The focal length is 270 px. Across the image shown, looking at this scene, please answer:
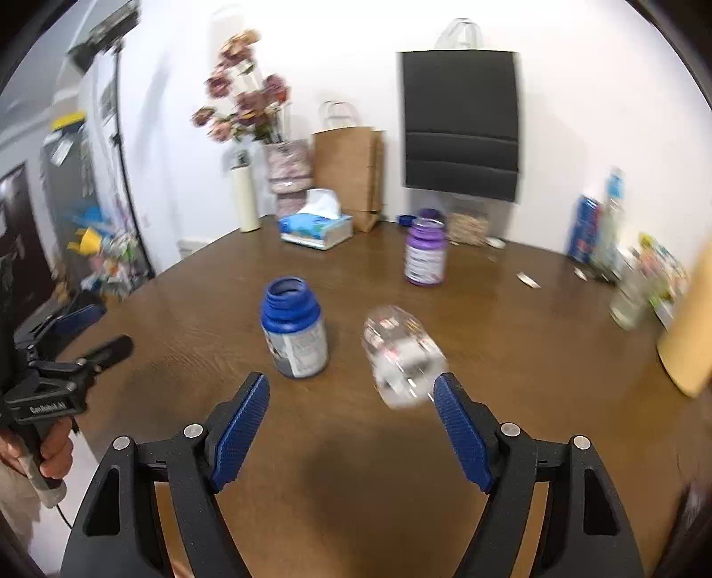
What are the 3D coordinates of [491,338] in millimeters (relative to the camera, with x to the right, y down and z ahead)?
(181, 48, 323)

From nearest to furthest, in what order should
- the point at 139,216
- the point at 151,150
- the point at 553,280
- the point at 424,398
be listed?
the point at 424,398, the point at 553,280, the point at 151,150, the point at 139,216

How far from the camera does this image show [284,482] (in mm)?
189

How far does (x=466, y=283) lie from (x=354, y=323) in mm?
214

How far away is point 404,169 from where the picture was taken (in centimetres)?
53.4

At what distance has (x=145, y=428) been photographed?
0.217 m

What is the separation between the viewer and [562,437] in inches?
7.47

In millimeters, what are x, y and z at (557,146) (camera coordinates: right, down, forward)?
(481, -364, 426)

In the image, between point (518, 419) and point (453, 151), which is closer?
point (518, 419)

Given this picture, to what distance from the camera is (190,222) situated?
3.724ft

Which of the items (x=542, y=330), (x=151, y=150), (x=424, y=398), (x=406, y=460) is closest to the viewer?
(x=406, y=460)

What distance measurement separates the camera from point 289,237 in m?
0.606

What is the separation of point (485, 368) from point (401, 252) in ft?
1.060

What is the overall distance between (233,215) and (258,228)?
13.65 inches

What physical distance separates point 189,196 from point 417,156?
1059 millimetres

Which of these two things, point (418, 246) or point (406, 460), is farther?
point (418, 246)

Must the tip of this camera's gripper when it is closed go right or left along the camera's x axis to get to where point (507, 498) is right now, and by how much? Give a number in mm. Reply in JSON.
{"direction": "right", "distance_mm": 36}

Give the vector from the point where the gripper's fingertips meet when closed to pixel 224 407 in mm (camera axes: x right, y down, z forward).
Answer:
(-46, 1, -46)

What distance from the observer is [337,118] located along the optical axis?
2.038ft

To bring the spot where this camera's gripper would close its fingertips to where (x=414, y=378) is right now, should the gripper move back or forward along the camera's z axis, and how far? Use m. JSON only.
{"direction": "forward", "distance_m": 0.105}

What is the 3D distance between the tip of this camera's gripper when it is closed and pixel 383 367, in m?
0.105

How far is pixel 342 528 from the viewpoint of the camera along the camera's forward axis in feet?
0.508

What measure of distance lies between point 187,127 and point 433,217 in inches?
41.79

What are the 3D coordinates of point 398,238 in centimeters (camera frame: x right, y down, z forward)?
(10.5, -14.5, 61.6)

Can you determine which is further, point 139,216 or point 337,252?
point 139,216

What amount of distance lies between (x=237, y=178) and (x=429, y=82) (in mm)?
531

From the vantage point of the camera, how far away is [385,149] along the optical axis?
62.5cm
